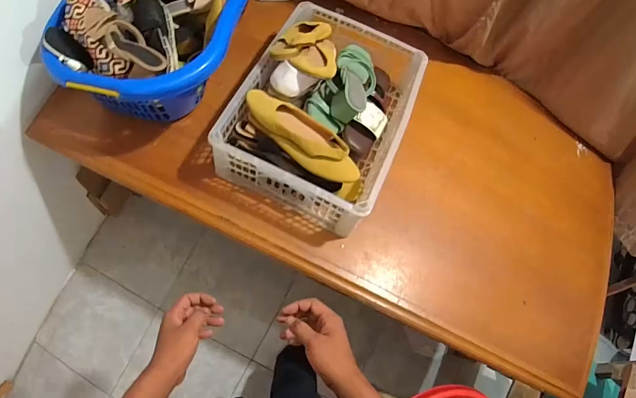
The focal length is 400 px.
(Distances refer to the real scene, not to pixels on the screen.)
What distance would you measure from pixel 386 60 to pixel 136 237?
45.30 inches

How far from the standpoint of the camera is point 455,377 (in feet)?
4.92

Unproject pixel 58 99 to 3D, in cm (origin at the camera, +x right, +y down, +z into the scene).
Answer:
(-63.8, -27.1, 83.4)

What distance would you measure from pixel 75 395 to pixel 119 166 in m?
1.03

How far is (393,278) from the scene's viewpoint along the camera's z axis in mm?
800

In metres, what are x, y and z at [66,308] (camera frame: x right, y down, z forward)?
(-0.974, 0.422, 1.299)

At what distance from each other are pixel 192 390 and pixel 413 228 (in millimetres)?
978

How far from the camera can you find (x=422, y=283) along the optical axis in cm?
80.9

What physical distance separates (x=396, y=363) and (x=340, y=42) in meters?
1.14

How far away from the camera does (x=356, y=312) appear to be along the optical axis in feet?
4.90

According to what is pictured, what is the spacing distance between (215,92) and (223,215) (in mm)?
305

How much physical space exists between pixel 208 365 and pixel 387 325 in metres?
0.68

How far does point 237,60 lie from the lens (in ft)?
3.16

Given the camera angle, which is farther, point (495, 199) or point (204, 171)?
point (495, 199)

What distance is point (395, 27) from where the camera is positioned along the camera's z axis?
3.570 feet

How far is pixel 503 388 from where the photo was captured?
4.767ft

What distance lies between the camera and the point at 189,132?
848mm

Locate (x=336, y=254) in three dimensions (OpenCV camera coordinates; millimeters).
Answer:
(37, 110, 798)

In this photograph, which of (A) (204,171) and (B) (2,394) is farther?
(B) (2,394)

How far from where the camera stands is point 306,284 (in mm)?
1498
